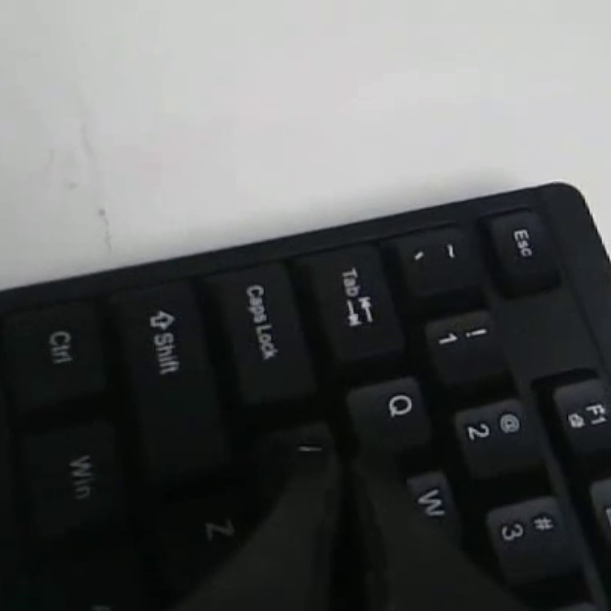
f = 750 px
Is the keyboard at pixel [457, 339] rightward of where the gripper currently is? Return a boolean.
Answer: True
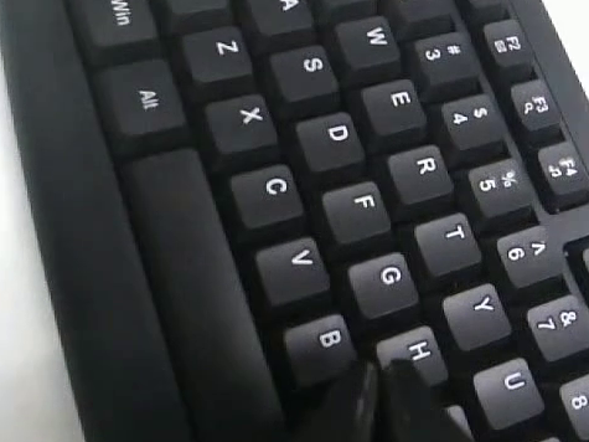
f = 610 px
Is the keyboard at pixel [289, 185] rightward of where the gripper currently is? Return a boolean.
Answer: False
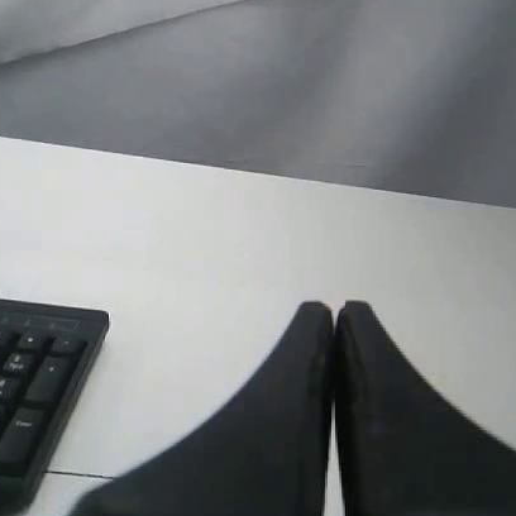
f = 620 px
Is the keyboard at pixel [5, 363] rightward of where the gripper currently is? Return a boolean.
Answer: False
